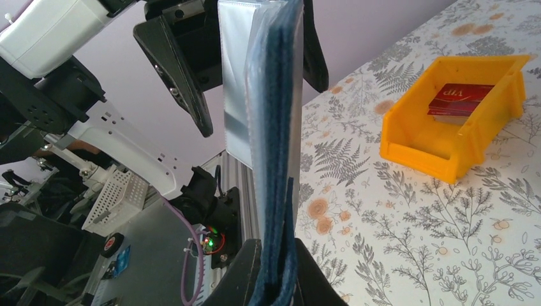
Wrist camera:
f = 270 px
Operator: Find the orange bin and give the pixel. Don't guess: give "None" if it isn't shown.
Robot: (446, 136)
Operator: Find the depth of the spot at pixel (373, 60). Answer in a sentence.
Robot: The spot at pixel (373, 60) sits 0.696 meters from the camera.
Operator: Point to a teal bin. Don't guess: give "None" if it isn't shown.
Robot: None
